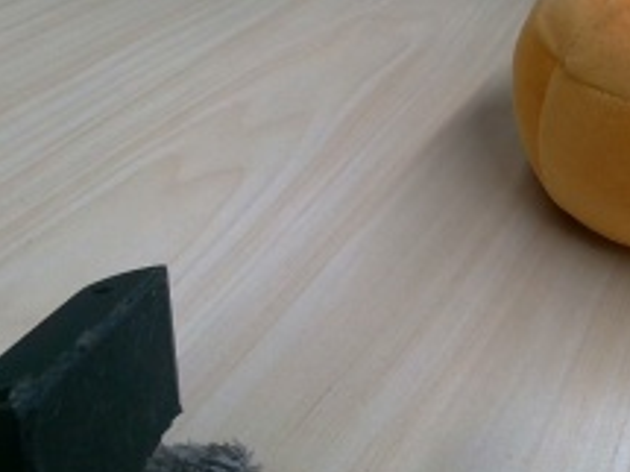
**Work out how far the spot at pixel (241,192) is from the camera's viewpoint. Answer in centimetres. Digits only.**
23

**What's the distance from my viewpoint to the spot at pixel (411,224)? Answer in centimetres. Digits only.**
22

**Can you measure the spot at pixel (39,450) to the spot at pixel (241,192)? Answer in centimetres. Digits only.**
16

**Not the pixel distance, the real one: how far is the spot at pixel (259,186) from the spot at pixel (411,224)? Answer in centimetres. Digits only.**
6

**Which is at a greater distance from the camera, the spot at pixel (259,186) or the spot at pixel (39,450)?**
spot at pixel (259,186)

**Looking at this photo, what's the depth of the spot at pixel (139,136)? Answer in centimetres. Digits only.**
24

